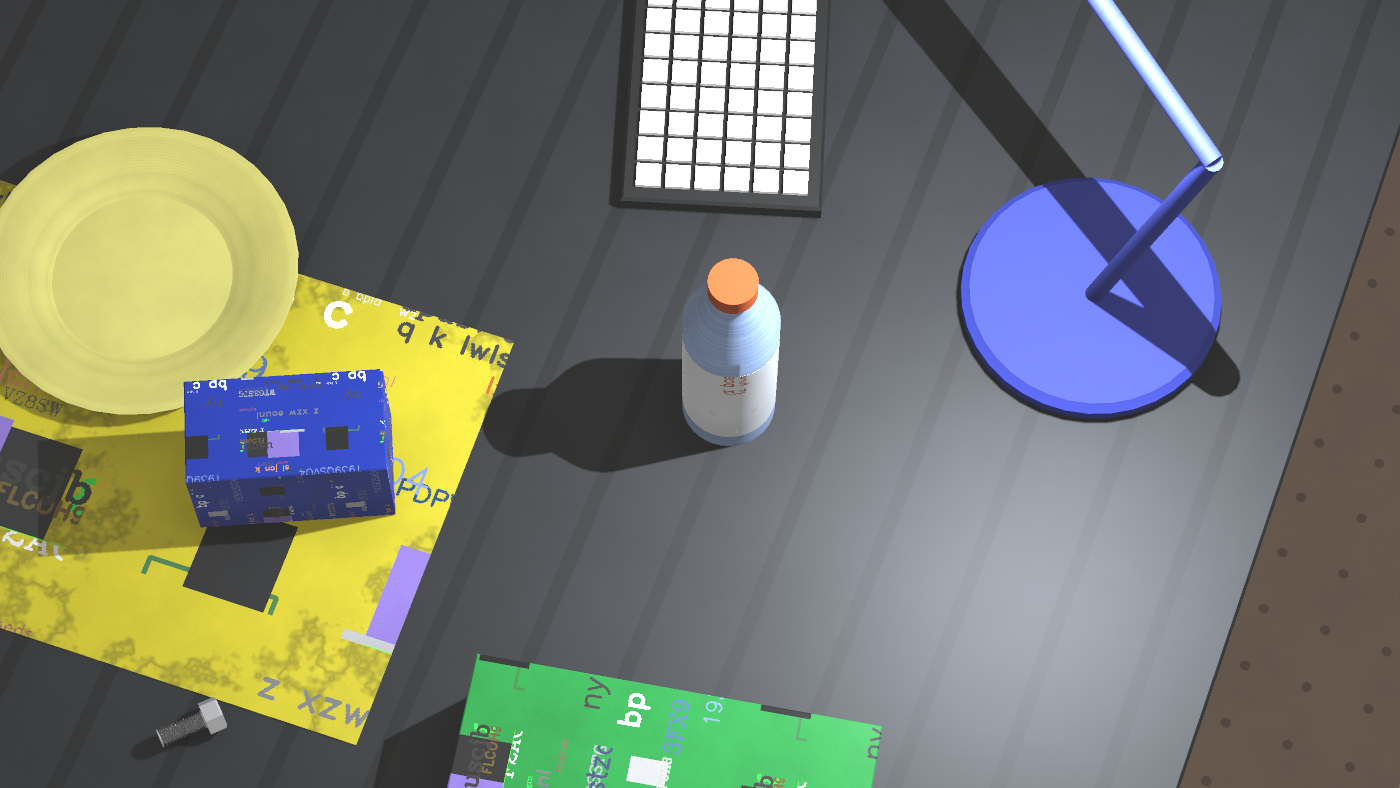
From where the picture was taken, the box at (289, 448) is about 7.1 feet away.
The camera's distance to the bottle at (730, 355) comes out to 7.0 feet.
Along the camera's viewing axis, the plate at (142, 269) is 7.5 feet out.
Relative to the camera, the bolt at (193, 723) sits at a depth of 7.1 feet.
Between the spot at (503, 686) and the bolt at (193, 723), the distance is 0.6 feet.
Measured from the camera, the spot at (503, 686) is 6.9 feet away.
